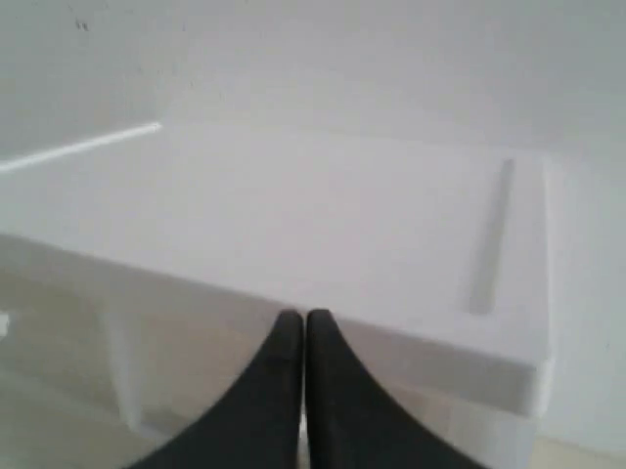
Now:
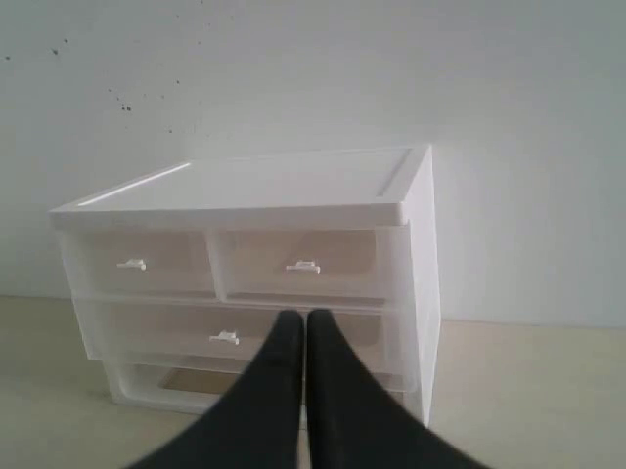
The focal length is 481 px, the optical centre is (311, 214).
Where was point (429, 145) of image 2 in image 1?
[547, 158]
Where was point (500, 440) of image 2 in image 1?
out of view
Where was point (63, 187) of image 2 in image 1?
[2, 126]
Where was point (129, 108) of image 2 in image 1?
[85, 26]
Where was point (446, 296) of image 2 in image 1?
hidden
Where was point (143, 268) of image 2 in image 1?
out of view
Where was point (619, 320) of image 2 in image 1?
out of view
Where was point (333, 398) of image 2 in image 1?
on the gripper
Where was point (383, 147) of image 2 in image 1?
[463, 147]
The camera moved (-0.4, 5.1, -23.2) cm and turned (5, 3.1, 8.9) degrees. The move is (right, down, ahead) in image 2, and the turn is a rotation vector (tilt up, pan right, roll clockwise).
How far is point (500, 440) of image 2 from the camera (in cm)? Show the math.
Same point in image 1: out of view, so can't triangulate
Depth by eye ~ 43.5 cm
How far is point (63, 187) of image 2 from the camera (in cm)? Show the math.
Same point in image 1: (2, 126)
Lens distortion: small
Without the rotation = (2, 126) rotated by (-5, -3.1, -8.9) degrees = (-40, 218)
Disparity in x = -40 - 63 = -103 px
Pixels from centre = -40 - 311 = -351 px
Depth = (focal length * move right - pixels from centre * move ahead) / disparity = (481 * (-0.4) - (-351) * (-23.2)) / (-103) = (-192.4 - 8143.2) / (-103) = -8335.6 / (-103) = 80.9 cm
